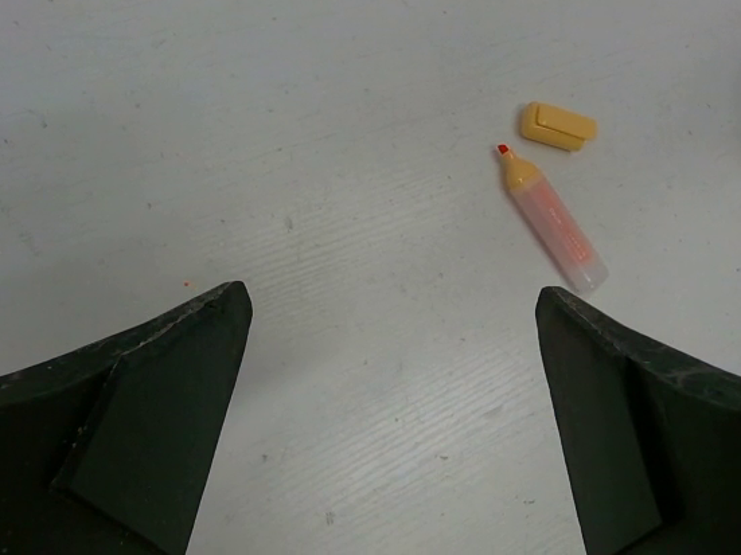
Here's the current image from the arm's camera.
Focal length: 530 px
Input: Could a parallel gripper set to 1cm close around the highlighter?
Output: no
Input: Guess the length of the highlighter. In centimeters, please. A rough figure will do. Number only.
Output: 10
